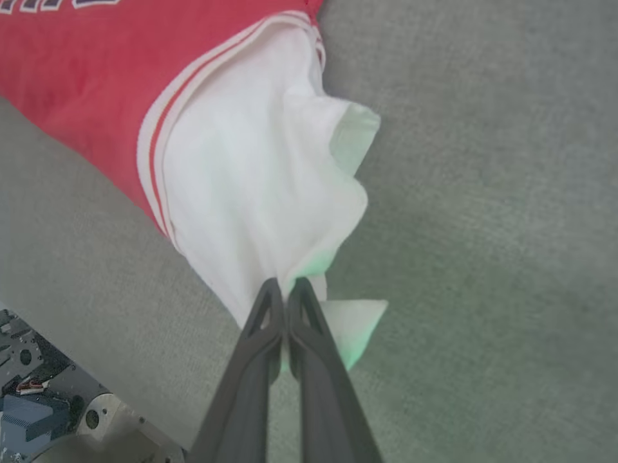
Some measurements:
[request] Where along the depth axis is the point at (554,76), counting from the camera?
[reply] The z-distance from the camera to the point at (554,76) is 5.4 in.
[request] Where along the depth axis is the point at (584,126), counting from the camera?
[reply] The z-distance from the camera to the point at (584,126) is 5.3 in.
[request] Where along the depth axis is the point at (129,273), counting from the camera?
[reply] The z-distance from the camera to the point at (129,273) is 7.3 in.
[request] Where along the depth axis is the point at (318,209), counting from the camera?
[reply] The z-distance from the camera to the point at (318,209) is 4.9 in.
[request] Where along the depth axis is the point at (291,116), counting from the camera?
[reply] The z-distance from the camera to the point at (291,116) is 5.4 in.
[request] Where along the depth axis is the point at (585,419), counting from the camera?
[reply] The z-distance from the camera to the point at (585,419) is 5.2 in.
